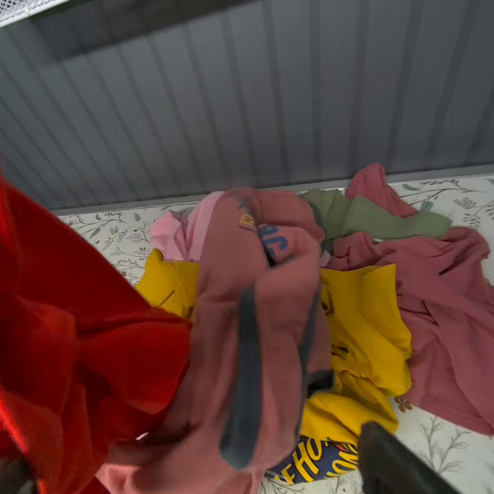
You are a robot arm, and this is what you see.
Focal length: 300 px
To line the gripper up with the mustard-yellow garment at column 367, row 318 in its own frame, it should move 0.174 metres to the right and 0.108 metres down.
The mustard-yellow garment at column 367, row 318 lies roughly 0.288 metres from the fingertips.
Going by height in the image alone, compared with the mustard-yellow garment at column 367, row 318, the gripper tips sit lower.
